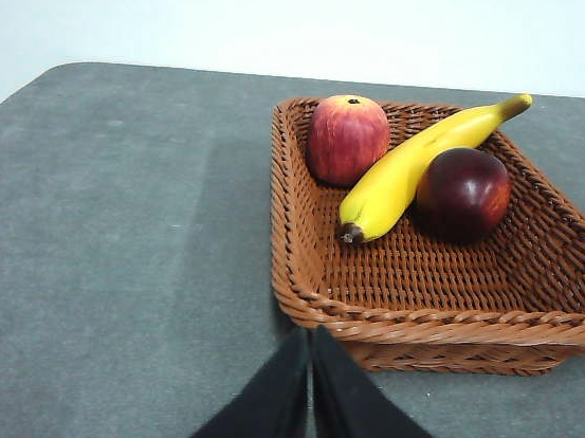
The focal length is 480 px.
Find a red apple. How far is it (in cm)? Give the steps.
Position in the image: (347, 138)
Endpoints: (348, 95), (348, 186)
Size in pixels = 186 - 95 = 91 px
Real size: about 7.5 cm
Depth = focal length * real size / size in pixels = 480 * 7.5 / 91 = 39.6 cm
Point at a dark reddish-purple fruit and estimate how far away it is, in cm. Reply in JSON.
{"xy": [461, 193], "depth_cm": 32.9}
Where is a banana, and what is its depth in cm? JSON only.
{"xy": [420, 166], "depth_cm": 37.1}
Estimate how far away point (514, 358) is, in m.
0.253
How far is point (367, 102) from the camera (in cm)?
39.9
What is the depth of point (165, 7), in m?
0.642
